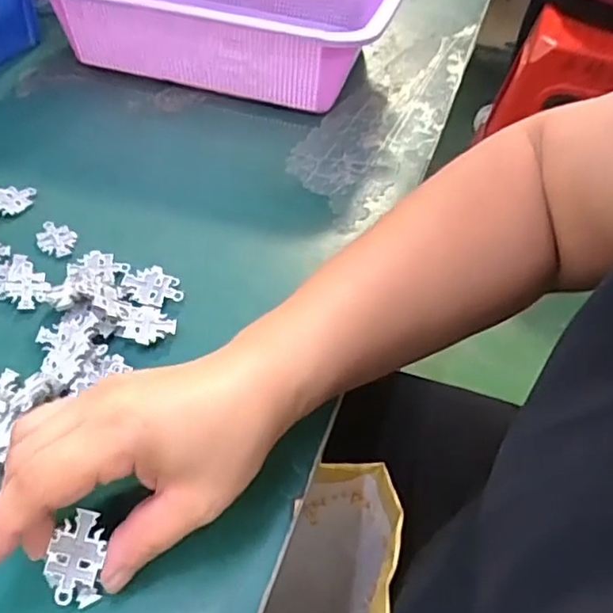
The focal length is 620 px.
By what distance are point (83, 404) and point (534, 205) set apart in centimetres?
23.6

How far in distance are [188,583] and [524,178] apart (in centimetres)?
25.1

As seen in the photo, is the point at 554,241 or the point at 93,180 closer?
the point at 554,241

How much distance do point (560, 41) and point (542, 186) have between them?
1.24m

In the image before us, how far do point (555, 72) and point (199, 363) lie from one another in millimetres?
1382

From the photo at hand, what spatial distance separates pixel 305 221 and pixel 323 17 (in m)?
0.33

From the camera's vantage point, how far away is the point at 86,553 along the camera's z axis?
24.8cm

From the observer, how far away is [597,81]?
143.4 centimetres

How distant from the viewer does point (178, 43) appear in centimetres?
49.3

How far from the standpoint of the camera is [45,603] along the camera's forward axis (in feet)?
0.81

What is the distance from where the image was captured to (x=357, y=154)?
514mm

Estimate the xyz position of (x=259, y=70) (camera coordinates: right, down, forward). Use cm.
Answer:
(-4.0, -18.9, 50.9)

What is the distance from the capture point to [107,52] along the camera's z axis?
53.3cm

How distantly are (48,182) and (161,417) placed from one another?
294 millimetres

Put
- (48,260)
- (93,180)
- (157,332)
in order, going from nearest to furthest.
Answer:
(157,332)
(48,260)
(93,180)

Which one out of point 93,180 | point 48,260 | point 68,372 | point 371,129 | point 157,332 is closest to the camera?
point 68,372

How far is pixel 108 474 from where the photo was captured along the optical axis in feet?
0.73

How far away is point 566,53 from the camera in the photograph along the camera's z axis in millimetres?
1386

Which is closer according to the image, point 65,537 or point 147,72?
point 65,537

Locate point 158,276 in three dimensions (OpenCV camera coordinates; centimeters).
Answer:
(-9.3, -1.9, 37.9)

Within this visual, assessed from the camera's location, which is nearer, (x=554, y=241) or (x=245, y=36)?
(x=554, y=241)

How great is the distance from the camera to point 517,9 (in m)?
2.24

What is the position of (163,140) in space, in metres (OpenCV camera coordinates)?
(-0.119, -0.135, 0.505)
